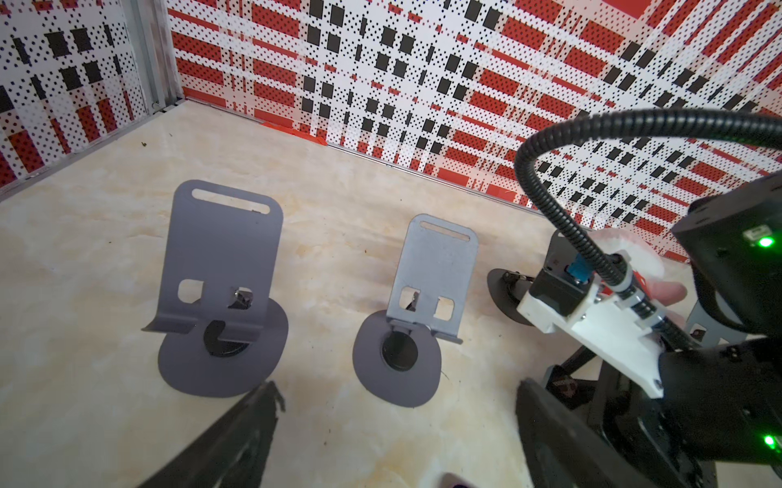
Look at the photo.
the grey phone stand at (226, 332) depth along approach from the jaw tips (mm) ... 70
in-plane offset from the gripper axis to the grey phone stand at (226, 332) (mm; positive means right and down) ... [-105, 38]
